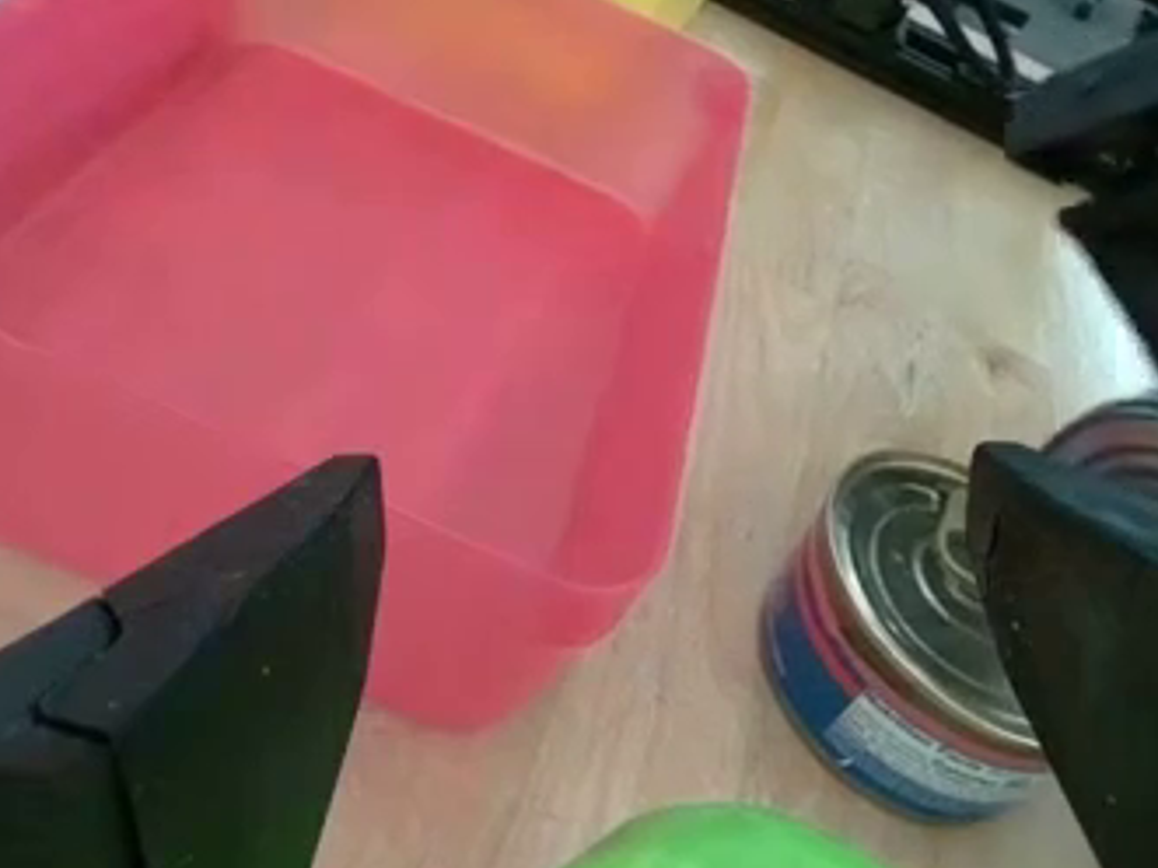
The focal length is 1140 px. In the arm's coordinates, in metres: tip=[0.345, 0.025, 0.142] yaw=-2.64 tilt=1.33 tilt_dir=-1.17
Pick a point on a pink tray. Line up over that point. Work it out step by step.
Pink tray: pixel (271, 208)
Spot straight below the gripper: below the image
Offset right in the image ≈ -0.058 m
Offset up in the image ≈ 0.228 m
Image right, in the arm's axes = (cos(yaw), sin(yaw)) = (cos(-2.64), sin(-2.64)) = (-0.877, -0.481)
Image up, in the arm's axes = (-sin(yaw), cos(yaw)) = (0.481, -0.877)
Move = offset right × image right + offset up × image up = -0.058 × (-0.877, -0.481) + 0.228 × (0.481, -0.877) = (0.161, -0.172) m
New position = tip + move = (0.345, 0.025) + (0.161, -0.172) = (0.506, -0.147) m
Distance to move = √(0.161² + (-0.172)²) = 0.236 m
Lined up before moving (within 0.02 m)? 0.236 ≥ 0.02, so no
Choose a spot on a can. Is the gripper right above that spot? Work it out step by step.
Can: pixel (879, 649)
Spot straight below the gripper: below the image
Offset right in the image ≈ 0.104 m
Offset up in the image ≈ 0.083 m
Image right, in the arm's axes = (cos(yaw), sin(yaw)) = (cos(-2.64), sin(-2.64)) = (-0.877, -0.481)
Image up, in the arm's axes = (-sin(yaw), cos(yaw)) = (0.481, -0.877)
Move = offset right × image right + offset up × image up = 0.104 × (-0.877, -0.481) + 0.083 × (0.481, -0.877) = (-0.051, -0.123) m
New position = tip + move = (0.345, 0.025) + (-0.051, -0.123) = (0.294, -0.098) m
Distance to move = √((-0.051)² + (-0.123)²) = 0.133 m
Lined up (within 0.02 m)? 0.133 ≥ 0.02, so no
